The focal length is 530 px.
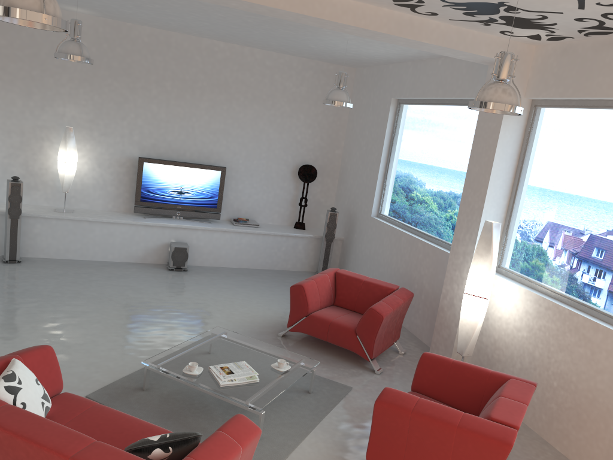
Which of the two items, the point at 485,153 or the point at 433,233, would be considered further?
the point at 433,233

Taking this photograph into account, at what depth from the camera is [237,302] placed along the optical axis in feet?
23.2

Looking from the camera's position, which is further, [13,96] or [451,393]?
[13,96]

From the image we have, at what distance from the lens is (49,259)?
7648 mm

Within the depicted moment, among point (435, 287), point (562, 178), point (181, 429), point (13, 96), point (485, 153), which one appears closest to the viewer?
point (181, 429)

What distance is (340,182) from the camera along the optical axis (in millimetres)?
9427

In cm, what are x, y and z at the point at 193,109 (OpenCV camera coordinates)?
(-180, -191, 844)

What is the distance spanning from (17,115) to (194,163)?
258cm

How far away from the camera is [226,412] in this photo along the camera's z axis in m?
4.38

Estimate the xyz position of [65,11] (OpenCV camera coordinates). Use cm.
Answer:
(-343, -312, 757)

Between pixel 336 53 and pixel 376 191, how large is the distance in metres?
2.12

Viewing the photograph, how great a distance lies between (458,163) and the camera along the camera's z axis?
21.2ft

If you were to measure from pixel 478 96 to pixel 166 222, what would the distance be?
5598 millimetres

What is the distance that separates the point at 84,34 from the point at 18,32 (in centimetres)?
86

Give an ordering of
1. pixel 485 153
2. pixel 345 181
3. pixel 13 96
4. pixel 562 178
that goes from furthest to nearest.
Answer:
1. pixel 345 181
2. pixel 13 96
3. pixel 485 153
4. pixel 562 178

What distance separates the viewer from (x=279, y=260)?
8866 mm

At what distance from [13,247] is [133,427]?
4.92 meters

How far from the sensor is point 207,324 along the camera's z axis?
6.15 meters

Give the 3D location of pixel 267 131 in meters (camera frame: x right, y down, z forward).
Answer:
(-0.65, -1.65, 8.91)

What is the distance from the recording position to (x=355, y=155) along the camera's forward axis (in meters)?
8.91

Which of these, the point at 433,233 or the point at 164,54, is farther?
the point at 164,54

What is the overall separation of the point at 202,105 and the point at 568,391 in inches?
255

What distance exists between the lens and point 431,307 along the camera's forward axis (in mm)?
6519
